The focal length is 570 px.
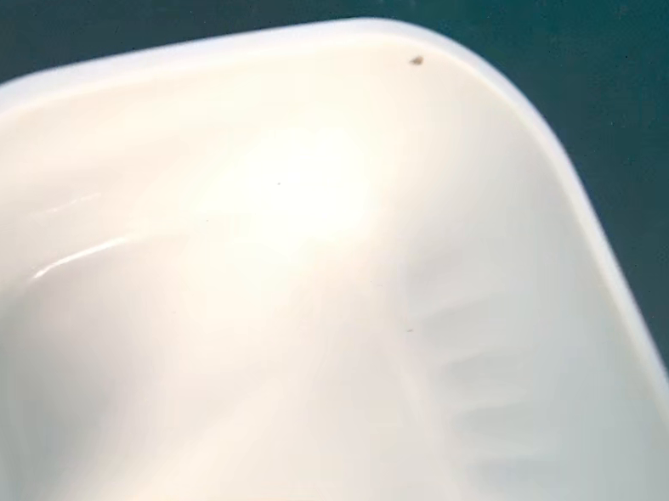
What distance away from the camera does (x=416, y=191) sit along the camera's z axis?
0.17 meters

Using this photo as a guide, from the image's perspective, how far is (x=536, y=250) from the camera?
0.505ft

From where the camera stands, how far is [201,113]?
0.436 ft

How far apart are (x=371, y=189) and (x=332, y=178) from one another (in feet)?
0.04

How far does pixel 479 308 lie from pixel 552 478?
0.159 feet

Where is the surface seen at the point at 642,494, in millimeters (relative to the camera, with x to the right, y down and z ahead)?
(73, 56, 155)

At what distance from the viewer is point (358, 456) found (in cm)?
17.5

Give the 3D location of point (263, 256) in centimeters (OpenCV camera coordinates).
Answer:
(-2.3, 0.2, 17.3)

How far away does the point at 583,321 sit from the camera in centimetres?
15.3

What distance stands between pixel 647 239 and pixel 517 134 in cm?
15.1

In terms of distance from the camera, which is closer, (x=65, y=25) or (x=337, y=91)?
(x=337, y=91)

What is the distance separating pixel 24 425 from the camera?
0.13 m

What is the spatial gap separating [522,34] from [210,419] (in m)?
0.20

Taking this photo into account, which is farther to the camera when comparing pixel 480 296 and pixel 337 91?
pixel 480 296

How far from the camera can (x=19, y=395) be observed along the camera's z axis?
5.01 inches

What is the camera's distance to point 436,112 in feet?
0.48

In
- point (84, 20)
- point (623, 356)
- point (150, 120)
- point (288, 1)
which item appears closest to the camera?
point (150, 120)

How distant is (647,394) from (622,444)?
16mm

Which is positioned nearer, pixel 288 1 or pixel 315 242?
pixel 315 242

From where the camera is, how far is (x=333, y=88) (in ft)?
0.46

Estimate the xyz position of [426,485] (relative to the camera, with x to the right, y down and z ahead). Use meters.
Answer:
(0.026, 0.068, 0.184)

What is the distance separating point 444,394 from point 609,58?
0.18 metres

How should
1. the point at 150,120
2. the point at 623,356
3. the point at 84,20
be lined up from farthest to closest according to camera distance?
the point at 84,20, the point at 623,356, the point at 150,120
